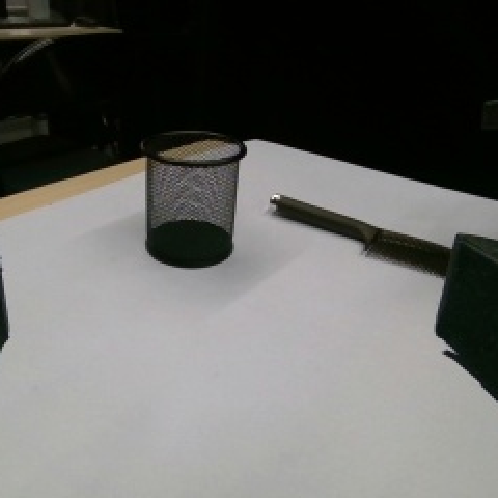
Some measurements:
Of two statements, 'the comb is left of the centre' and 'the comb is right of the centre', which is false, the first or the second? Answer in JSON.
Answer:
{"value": "the first"}
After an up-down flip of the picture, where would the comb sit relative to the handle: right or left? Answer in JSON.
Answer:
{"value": "right"}
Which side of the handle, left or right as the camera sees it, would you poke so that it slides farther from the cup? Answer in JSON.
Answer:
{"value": "left"}
